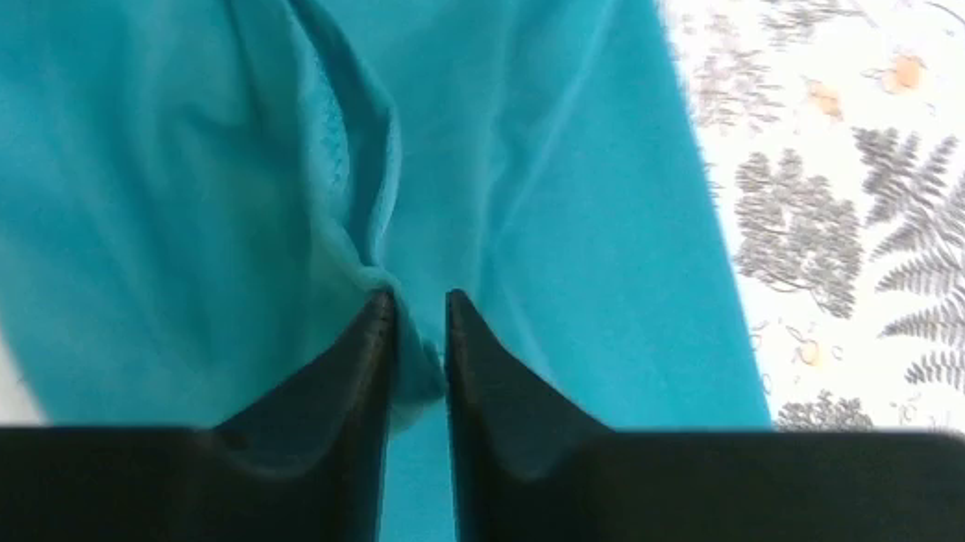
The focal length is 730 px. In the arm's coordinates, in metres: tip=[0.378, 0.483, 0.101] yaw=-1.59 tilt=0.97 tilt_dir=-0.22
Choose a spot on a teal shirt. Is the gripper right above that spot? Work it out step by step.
Teal shirt: at (289, 84)
Spot straight below the gripper: (352, 291)
Gap right in the image ≈ -0.021 m
Gap up in the image ≈ 0.060 m
Image right, in the arm's axes = (cos(yaw), sin(yaw)) = (cos(-1.59), sin(-1.59)) = (-0.019, -1.000)
Image up, in the arm's axes = (-sin(yaw), cos(yaw)) = (1.000, -0.019)
Move = gap right × image right + gap up × image up = -0.021 × (-0.019, -1.000) + 0.060 × (1.000, -0.019) = (0.060, 0.020) m
Target = tip + move = (0.378, 0.483) + (0.060, 0.020) = (0.438, 0.503) m
Distance to move = √(0.060² + 0.020²) = 0.063 m
Lined up (within 0.02 m)? 0.063 ≥ 0.02, so no
